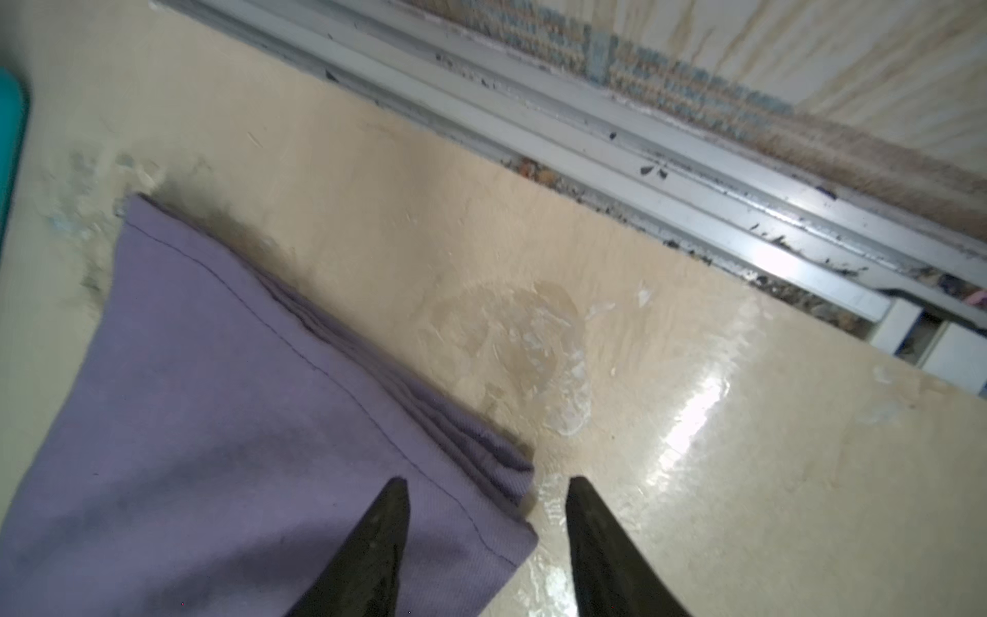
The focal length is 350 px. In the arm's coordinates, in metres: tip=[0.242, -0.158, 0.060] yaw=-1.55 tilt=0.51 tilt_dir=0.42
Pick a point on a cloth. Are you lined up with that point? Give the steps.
Cloth: at (186, 400)
Where the gripper would land: (515, 437)
Error right in the image ≈ -0.162 m
Error up in the image ≈ 0.006 m
Image right, in the arm's axes = (cos(yaw), sin(yaw)) = (cos(-1.55), sin(-1.55)) = (0.021, -1.000)
Image up, in the arm's axes = (-sin(yaw), cos(yaw)) = (1.000, 0.021)
Move = error right * image right + error up * image up = -0.162 * (0.021, -1.000) + 0.006 * (1.000, 0.021) = (0.003, 0.162) m
New position = tip + move = (0.242, -0.158) + (0.003, 0.162) = (0.245, 0.004) m
Length of the move = sqrt(0.003^2 + 0.162^2) = 0.162 m
Lined up (within 0.02 m)? 0.162 >= 0.02, so no
